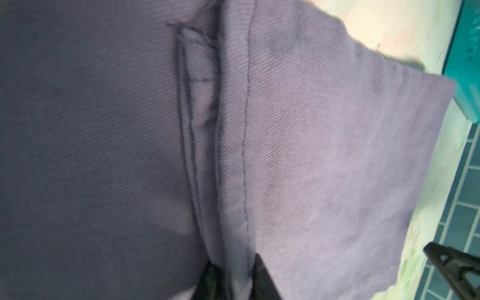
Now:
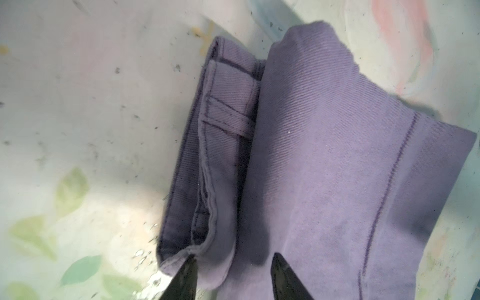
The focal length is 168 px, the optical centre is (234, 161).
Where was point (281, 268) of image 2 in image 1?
on the gripper
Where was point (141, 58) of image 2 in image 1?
out of view
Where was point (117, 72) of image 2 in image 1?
out of view
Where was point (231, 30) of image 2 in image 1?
out of view
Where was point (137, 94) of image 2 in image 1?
out of view
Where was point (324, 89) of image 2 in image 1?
moved
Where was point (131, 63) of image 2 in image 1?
out of view
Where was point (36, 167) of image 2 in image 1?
out of view
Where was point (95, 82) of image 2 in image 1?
out of view
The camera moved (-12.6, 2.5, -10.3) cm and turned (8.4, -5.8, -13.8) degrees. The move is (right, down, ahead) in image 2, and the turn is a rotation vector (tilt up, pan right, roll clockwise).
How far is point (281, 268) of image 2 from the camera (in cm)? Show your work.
Match in image 1: it moves with the camera, so can't triangulate
Depth by eye ≈ 7.8 cm
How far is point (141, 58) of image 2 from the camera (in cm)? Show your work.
Match in image 1: out of view, so can't triangulate
Depth by eye ≈ 10.8 cm
